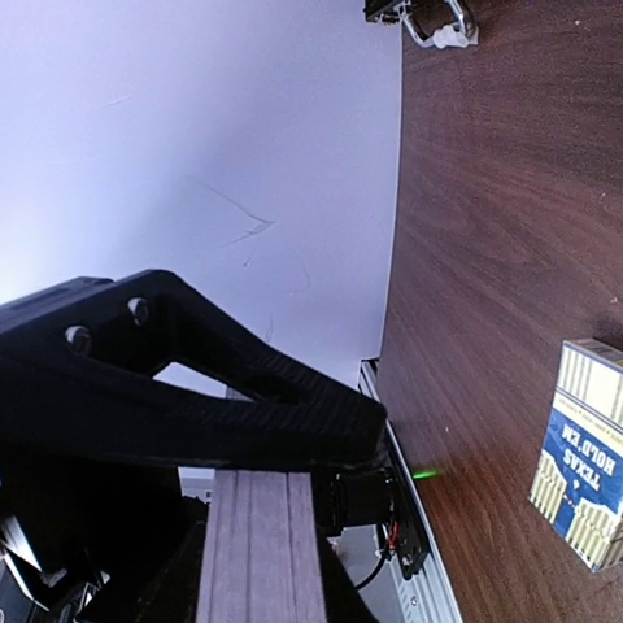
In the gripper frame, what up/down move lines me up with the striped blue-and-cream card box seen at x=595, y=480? down by 38 millimeters
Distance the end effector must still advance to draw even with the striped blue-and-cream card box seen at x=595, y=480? ~36 millimeters
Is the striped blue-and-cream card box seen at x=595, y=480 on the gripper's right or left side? right
